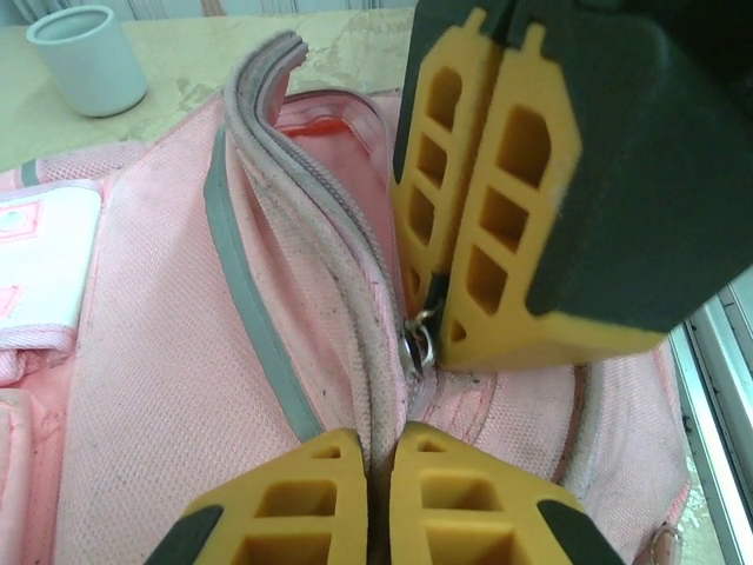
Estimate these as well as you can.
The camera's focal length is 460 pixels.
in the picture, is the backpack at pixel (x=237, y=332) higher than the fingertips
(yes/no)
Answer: Yes.
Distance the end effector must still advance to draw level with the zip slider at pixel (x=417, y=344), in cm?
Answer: Approximately 1.8 cm.
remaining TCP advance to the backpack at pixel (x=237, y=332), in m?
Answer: Around 0.057 m to go.
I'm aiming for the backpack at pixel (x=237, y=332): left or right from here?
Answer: Confirmed: left.
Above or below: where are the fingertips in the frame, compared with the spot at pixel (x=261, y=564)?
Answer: In the frame, the fingertips are above the spot at pixel (x=261, y=564).
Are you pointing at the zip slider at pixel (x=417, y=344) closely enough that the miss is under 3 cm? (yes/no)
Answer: yes
